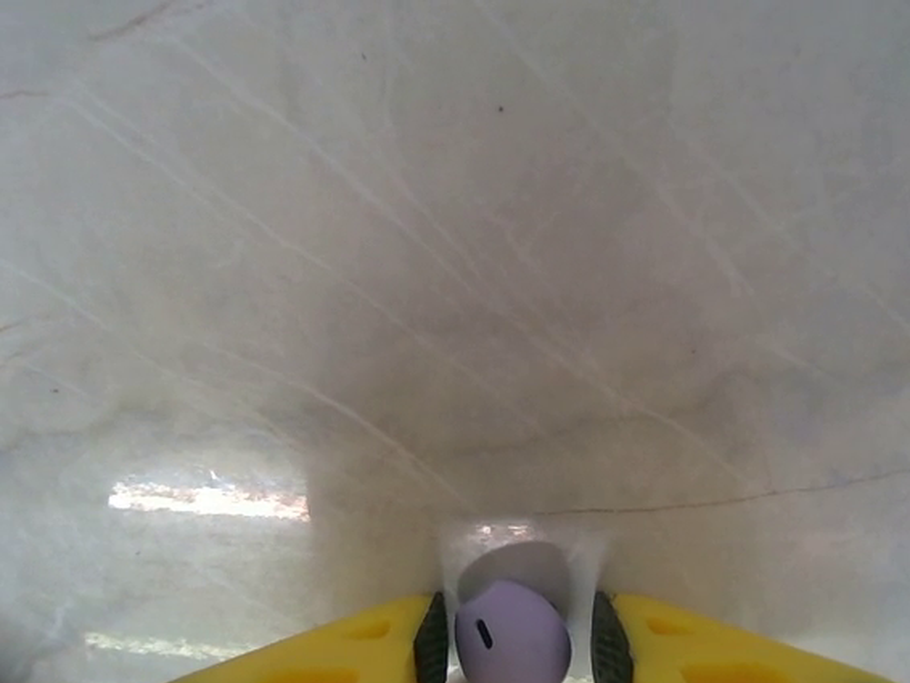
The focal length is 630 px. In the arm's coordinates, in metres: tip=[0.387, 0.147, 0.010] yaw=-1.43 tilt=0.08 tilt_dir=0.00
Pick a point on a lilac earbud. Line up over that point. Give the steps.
Lilac earbud: pixel (512, 646)
Going straight down, the gripper lands at: (517, 626)
Offset right in the image: about -0.001 m
Offset up in the image: about 0.003 m
Image right, in the arm's axes = (cos(yaw), sin(yaw)) = (cos(-1.43), sin(-1.43)) = (0.140, -0.990)
Image up, in the arm's axes = (-sin(yaw), cos(yaw)) = (0.990, 0.140)
Move = offset right * image right + offset up * image up = -0.001 * (0.140, -0.990) + 0.003 * (0.990, 0.140) = (0.003, 0.001) m
Goal = tip + move = (0.387, 0.147) + (0.003, 0.001) = (0.390, 0.148) m
Length of the move = sqrt(0.003^2 + 0.001^2) = 0.003 m
Lined up before the move (within 0.02 m)? 0.003 < 0.02, so yes
